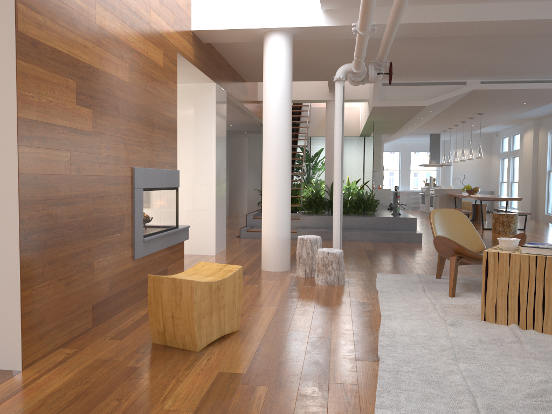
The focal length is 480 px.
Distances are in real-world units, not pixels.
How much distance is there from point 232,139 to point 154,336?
11.5 metres

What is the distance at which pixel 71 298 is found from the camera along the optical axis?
2.93 m

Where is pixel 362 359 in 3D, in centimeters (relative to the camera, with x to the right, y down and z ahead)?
(49, 86, 269)

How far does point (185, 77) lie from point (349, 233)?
3.83m

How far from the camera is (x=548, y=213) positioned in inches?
484

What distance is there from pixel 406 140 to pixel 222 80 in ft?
40.6

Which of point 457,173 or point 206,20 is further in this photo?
point 457,173

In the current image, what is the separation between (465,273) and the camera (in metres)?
5.29

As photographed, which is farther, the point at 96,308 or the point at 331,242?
the point at 331,242

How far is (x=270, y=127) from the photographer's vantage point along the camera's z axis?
17.1 ft

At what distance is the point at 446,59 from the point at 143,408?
6.13m

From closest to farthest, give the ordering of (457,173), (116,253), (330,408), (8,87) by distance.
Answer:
(330,408), (8,87), (116,253), (457,173)

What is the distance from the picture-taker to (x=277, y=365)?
2.59 metres

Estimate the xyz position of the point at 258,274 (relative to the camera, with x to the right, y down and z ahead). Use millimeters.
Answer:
(-188, 721, 5134)

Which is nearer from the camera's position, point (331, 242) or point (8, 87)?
point (8, 87)

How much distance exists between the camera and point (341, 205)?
5406mm

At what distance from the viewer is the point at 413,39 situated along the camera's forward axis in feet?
18.7

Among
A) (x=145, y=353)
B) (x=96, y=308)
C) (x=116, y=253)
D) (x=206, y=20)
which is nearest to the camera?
(x=145, y=353)

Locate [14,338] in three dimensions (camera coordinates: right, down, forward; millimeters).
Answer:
(-1360, 685, 2484)

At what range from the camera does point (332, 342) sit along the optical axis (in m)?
2.97

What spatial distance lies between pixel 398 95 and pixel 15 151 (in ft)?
22.3

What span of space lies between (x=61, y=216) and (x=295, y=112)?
406 inches

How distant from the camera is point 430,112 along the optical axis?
9.68m
